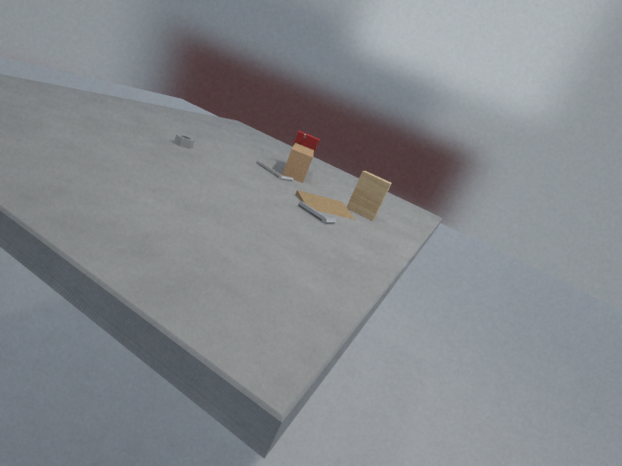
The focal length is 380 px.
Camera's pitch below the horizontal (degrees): 18
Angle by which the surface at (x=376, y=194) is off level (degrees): 90
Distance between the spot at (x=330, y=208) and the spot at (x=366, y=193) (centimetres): 7.5
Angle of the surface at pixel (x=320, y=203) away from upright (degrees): 80
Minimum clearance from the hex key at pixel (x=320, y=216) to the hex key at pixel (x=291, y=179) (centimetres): 11.9
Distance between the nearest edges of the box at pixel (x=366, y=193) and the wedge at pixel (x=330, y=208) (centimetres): 1.1
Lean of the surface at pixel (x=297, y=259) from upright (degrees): 90
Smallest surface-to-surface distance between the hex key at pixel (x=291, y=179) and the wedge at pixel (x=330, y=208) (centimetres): 6.9
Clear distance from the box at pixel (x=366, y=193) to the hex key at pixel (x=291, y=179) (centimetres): 10.7
